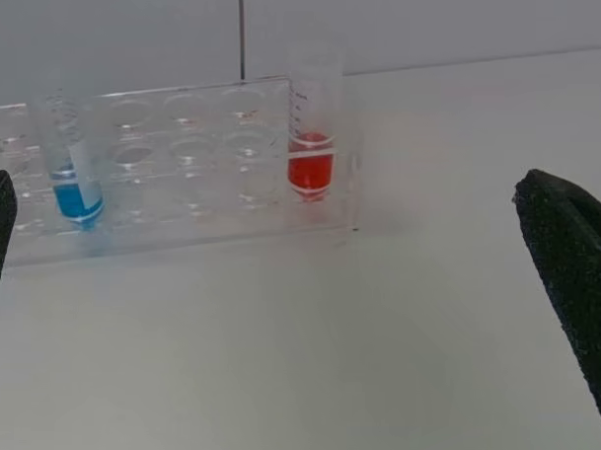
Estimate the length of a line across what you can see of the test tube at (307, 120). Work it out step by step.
Physical size ≈ 2.8 cm
Opposite edges: (290, 120), (339, 121)
Size in pixels = sqrt((339 - 290)^2 + (121 - 120)^2) = 49 px
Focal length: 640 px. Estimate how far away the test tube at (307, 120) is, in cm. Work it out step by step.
Distance = focal length * physical size / size in pixels = 640 * 2.8 / 49 = 36.6 cm
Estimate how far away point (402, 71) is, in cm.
58.1
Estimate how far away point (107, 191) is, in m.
0.47
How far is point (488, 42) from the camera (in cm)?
56.1
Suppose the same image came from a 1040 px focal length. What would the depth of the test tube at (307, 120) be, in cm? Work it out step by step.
Distance = focal length * physical size / size in pixels = 1040 * 2.8 / 49 = 59.4 cm
